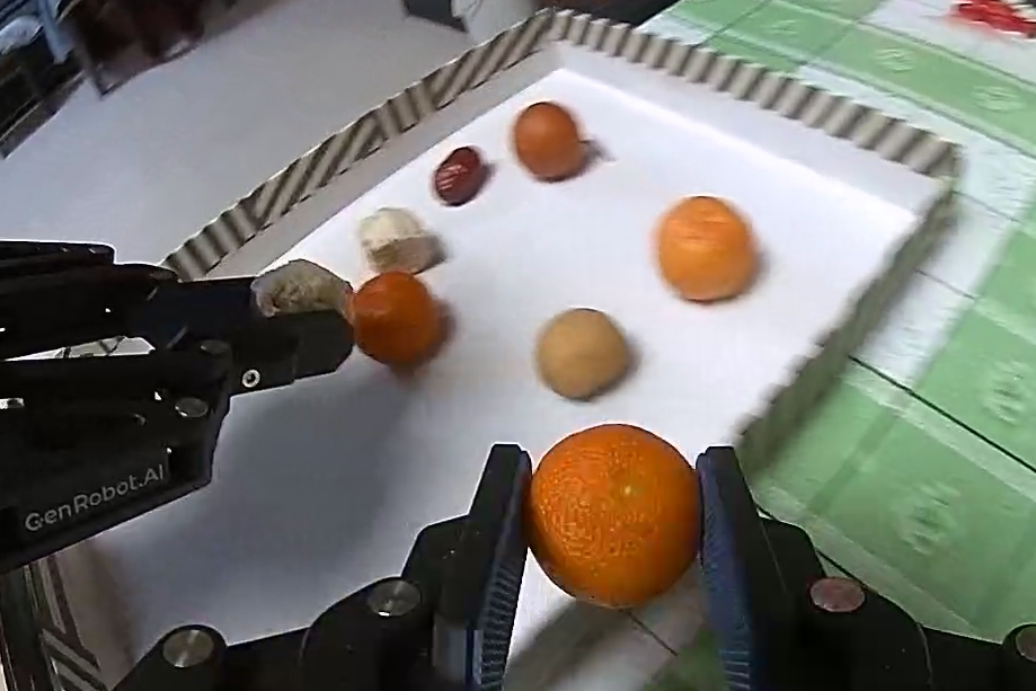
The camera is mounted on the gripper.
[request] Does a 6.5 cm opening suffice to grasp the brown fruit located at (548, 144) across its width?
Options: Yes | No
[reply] Yes
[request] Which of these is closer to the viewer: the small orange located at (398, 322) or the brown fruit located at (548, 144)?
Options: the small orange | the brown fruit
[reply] the small orange
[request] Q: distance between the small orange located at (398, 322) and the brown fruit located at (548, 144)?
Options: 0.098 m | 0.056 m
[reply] 0.098 m
